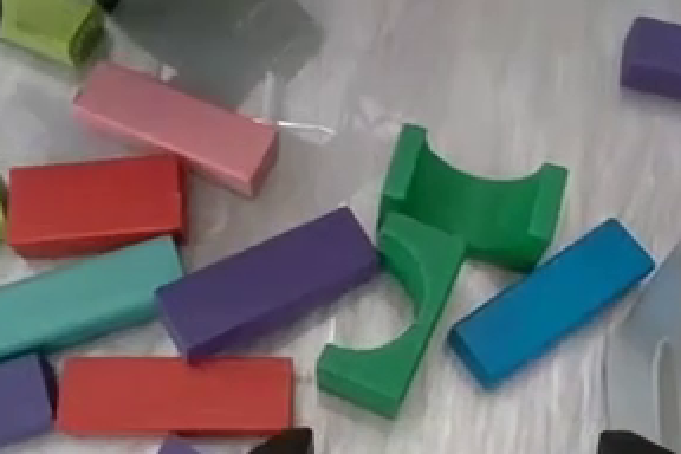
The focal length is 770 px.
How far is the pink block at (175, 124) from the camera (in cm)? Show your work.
True size ≈ 7.7 cm
Endpoints: (84, 83), (270, 166)
Apparent size = √((270 - 84)² + (166 - 83)²) = 204 px
Depth = focal length × true size / apparent size = 770 × 7.7 / 204 = 29.1 cm
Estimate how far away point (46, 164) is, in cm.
29.0
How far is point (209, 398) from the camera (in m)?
0.251
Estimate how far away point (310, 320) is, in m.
0.276
